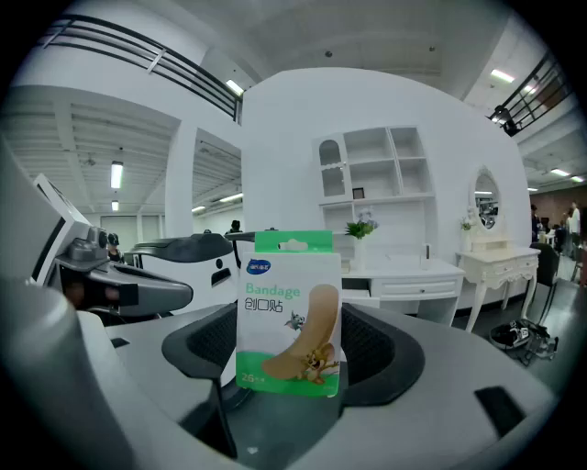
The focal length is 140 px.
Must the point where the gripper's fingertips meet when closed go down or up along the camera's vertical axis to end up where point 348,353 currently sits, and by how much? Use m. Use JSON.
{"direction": "down", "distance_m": 0.018}

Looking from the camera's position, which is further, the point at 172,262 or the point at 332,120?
the point at 332,120

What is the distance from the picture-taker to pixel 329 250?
0.310 ft

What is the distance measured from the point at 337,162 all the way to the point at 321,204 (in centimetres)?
39.4

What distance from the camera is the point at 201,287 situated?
0.555 meters

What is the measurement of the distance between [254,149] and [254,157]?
0.133 meters

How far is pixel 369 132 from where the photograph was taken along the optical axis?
39.22 inches

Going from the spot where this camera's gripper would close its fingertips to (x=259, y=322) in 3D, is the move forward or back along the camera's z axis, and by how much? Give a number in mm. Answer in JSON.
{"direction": "back", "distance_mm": 31}

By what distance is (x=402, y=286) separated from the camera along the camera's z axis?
0.674m

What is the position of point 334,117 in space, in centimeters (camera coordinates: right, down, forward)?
(48.0, -133.8, 126.5)

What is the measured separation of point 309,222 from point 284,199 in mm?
413

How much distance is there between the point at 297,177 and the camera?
1.532 meters

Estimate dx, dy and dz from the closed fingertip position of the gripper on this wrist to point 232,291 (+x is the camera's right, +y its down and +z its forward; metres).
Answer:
(-0.351, 0.284, 0.656)

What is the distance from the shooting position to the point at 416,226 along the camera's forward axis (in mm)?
1075

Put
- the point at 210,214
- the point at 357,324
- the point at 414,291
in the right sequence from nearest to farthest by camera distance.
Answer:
1. the point at 357,324
2. the point at 414,291
3. the point at 210,214

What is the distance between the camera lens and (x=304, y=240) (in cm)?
9.7

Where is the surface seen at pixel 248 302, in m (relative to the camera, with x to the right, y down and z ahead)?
(-0.028, 0.042, 0.080)

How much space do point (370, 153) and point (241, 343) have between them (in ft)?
5.382

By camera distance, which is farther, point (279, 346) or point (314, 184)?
point (314, 184)

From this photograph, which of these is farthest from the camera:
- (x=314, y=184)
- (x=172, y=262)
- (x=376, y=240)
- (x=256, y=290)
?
(x=314, y=184)

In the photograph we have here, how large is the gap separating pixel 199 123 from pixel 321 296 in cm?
204.2

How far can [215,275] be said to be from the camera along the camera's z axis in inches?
25.36

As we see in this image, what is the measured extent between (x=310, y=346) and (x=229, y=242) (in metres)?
0.879

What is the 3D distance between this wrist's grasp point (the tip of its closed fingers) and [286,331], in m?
0.034

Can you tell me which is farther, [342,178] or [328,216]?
[328,216]

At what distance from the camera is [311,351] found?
6.8 centimetres

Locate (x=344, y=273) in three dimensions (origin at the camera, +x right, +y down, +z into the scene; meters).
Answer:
(0.337, 0.244, 0.847)
